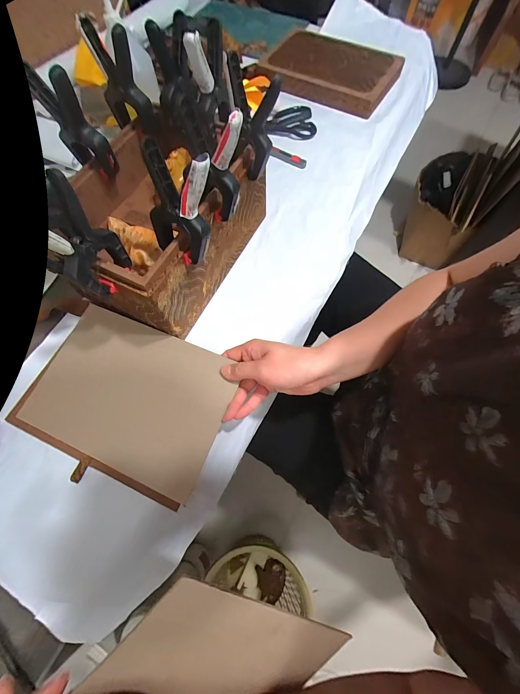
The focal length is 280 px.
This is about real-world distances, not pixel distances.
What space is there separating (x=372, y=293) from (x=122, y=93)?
0.512 metres

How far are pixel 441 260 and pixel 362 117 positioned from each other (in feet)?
2.773

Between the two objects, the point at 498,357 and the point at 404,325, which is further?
the point at 404,325

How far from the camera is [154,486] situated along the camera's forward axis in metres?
0.320

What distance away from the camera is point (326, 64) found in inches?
23.34

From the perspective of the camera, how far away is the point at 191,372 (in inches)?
14.24

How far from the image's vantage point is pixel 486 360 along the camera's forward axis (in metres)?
0.196

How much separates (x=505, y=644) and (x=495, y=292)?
20.8cm

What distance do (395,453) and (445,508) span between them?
0.060 m

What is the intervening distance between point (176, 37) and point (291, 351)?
0.412m

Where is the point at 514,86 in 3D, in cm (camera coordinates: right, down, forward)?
(150.5, -153.7, 166.9)

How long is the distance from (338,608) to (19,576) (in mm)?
924

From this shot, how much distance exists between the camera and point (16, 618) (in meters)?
0.292

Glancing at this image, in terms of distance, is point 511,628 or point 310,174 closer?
point 511,628

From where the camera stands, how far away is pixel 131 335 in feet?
1.244

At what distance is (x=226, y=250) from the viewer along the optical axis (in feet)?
1.336

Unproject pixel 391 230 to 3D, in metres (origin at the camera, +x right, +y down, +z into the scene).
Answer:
(0.651, -0.572, 1.394)

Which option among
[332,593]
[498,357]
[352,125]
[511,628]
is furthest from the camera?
[332,593]

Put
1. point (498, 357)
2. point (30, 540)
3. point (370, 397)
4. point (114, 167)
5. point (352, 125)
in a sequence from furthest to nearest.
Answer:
point (352, 125), point (370, 397), point (114, 167), point (30, 540), point (498, 357)

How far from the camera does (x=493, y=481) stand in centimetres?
17.1

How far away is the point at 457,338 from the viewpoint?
9.14 inches

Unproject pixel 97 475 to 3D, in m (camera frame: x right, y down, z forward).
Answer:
(-0.191, 0.151, 0.331)

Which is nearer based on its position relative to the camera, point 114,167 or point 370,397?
point 114,167
